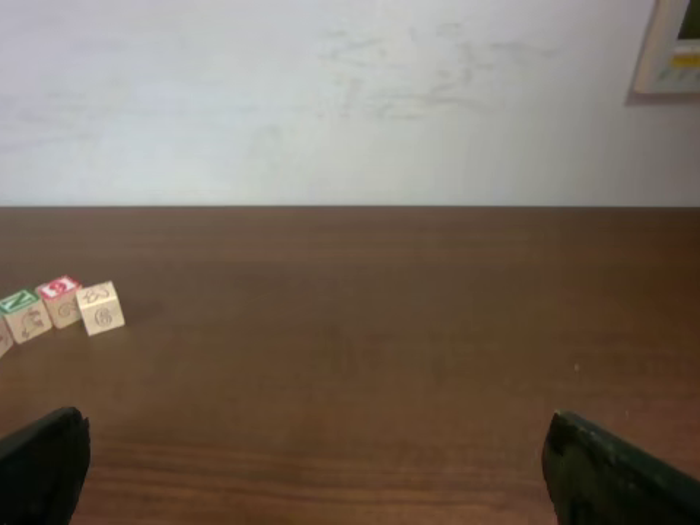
Along the viewing direction, how far away is point [183, 96] in centimeters?

56.7 centimeters.

Between point [428, 365] and point [54, 496], what's closest to the camera?

Point [54, 496].

Let me know the depth of point [639, 91]. In centimeters, please.

57.4 centimeters.

Looking at this photo, what's the depth of point [321, 463] in centimeters?

29.0 centimeters.

What is the distance between point [639, 91] and point [390, 337], measured point to point in centimeters?

43.8 centimeters.

Depth of point [474, 324] from the viewer in centimeters?

41.9 centimeters.

